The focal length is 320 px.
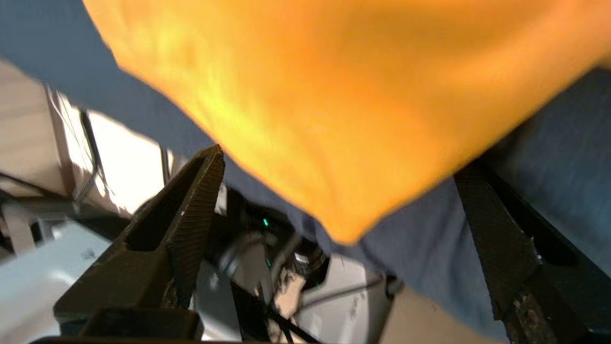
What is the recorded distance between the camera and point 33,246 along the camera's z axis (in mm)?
395

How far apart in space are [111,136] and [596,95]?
1.375 metres

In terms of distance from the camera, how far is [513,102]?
8.0 cm

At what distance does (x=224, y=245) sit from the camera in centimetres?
41.6

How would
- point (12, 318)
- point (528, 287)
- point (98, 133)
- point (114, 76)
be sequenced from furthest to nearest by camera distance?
1. point (98, 133)
2. point (12, 318)
3. point (114, 76)
4. point (528, 287)

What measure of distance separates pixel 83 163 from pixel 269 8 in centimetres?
154.3

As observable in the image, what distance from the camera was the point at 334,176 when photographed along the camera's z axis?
0.415 feet

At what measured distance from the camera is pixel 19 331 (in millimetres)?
309

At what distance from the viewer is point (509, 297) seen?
0.278 feet

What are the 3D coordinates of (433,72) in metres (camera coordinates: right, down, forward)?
(0.035, -0.027, 0.087)

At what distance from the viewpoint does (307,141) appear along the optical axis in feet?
0.414

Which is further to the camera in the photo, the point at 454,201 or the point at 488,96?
the point at 454,201

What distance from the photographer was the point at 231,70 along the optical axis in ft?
0.419

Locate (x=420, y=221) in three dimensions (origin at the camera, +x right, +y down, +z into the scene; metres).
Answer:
(0.050, 0.022, 0.141)

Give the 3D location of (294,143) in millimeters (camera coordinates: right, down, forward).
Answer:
(-4, -12, 131)

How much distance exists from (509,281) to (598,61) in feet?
0.186

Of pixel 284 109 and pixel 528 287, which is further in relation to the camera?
pixel 284 109

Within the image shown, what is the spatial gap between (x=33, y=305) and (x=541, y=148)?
421 mm

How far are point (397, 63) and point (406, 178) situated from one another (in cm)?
3.7

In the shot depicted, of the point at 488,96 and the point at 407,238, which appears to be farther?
the point at 407,238

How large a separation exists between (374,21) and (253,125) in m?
0.068

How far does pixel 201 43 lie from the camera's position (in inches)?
5.07

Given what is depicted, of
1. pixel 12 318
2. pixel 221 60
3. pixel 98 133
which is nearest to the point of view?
pixel 221 60
